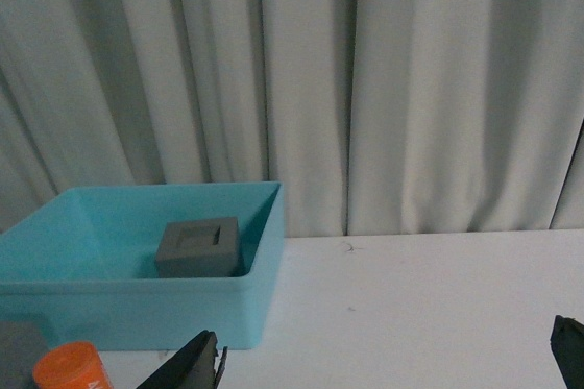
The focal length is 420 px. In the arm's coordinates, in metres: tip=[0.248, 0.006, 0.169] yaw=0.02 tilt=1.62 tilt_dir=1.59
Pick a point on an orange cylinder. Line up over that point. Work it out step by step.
Orange cylinder: at (70, 377)
Spot straight below the gripper: below the picture
Gap right in the picture ≈ -0.229 m
Gap up in the picture ≈ 0.167 m
Picture right, in the arm's axes = (cos(yaw), sin(yaw)) = (cos(0.02), sin(0.02)) = (1.000, 0.020)
Picture up, in the arm's axes = (-sin(yaw), cos(yaw)) = (-0.020, 1.000)
Move = gap right × picture right + gap up × picture up = -0.229 × (1.000, 0.020) + 0.167 × (-0.020, 1.000) = (-0.232, 0.162) m
New position = tip + move = (0.248, 0.006) + (-0.232, 0.162) = (0.016, 0.168) m
Length of the move = √((-0.232)² + 0.162²) = 0.283 m
Lined up before the move (within 0.02 m)? 0.283 ≥ 0.02, so no
